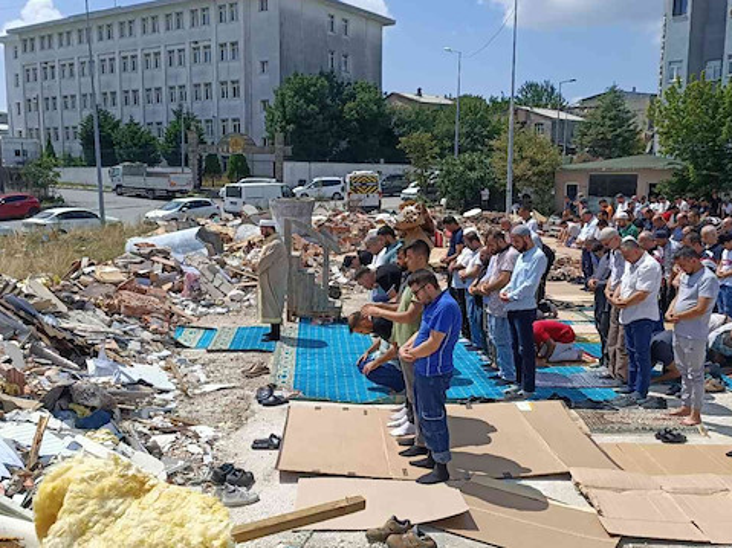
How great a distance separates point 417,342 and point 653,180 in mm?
30398

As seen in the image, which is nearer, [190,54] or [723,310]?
[723,310]

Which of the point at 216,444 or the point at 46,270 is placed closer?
the point at 216,444

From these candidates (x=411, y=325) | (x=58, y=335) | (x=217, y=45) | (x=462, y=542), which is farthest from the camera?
(x=217, y=45)

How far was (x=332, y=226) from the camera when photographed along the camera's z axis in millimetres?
24970

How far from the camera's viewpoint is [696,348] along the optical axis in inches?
288

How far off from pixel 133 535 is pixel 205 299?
11933 millimetres

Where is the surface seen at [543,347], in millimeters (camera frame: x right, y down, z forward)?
(2389, 988, 9943)

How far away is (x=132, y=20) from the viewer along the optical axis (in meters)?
68.2

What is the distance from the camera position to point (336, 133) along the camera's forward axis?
5819 cm

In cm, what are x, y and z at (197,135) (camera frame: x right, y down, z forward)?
(-1259, -1042, 5533)

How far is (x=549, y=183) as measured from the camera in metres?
35.6

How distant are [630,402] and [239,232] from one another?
640 inches

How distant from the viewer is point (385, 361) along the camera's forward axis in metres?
7.16

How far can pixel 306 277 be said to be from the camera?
12196 mm

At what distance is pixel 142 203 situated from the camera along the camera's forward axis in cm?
4501

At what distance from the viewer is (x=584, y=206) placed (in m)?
27.9

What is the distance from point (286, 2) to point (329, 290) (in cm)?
5231

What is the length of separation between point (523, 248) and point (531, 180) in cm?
2767

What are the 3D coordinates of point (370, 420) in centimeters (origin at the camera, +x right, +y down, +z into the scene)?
(5, 146, 736)

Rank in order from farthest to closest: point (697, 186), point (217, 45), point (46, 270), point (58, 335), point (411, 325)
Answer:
point (217, 45) → point (697, 186) → point (46, 270) → point (58, 335) → point (411, 325)

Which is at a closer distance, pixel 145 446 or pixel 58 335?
pixel 145 446

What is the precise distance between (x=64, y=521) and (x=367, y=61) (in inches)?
2767
